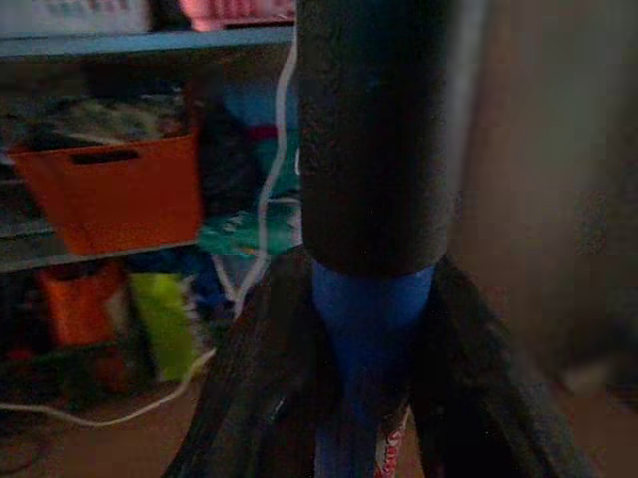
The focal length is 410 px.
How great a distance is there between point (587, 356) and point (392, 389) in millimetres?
1112

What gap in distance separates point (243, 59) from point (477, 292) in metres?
0.96

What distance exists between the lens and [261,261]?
738 mm

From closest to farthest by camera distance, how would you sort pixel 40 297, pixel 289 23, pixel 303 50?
pixel 303 50, pixel 289 23, pixel 40 297

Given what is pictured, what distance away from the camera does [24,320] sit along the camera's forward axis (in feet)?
2.79

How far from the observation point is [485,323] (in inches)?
2.50

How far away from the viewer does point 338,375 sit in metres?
0.07

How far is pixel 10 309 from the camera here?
0.83m

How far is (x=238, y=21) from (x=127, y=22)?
15.6 cm

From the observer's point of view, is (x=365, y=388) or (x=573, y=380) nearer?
(x=365, y=388)

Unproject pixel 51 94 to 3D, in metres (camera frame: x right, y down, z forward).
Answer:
(-0.565, -0.300, 0.842)

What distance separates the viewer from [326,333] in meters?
0.07

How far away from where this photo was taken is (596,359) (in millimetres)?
974

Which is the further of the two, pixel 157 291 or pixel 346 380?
pixel 157 291

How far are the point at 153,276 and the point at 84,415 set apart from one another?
16.99 inches

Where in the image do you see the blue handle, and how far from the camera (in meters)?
[368, 339], 0.066 meters

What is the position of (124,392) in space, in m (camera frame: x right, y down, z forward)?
(-0.454, 0.365, 0.932)

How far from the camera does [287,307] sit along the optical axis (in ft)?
0.21
